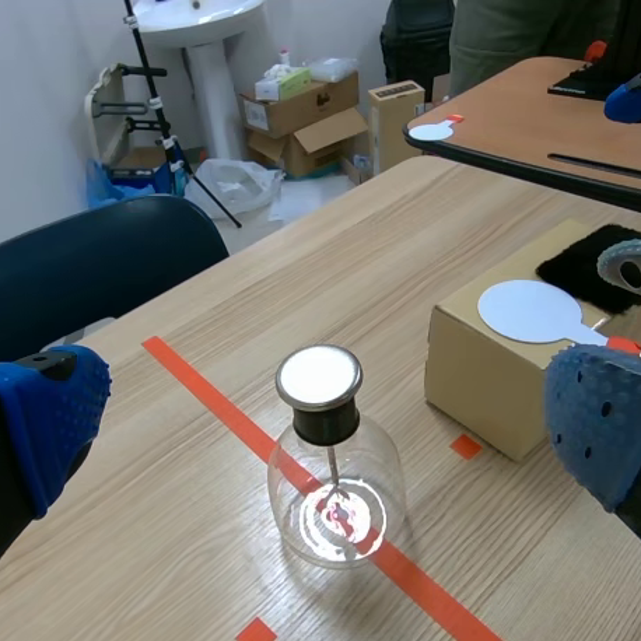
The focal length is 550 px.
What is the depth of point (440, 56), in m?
2.31
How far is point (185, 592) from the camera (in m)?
0.39
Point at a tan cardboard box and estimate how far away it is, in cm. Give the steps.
Position in the image: (311, 147)
Endpoints: (305, 127), (315, 171)
Size in the image = √((315 − 305)² + (171 − 127)²) = 45 px
Physical size ≈ 19.4 cm
Depth = focal length × physical size / size in the image = 550 × 19.4 / 45 = 237.1 cm
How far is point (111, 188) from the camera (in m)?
2.01
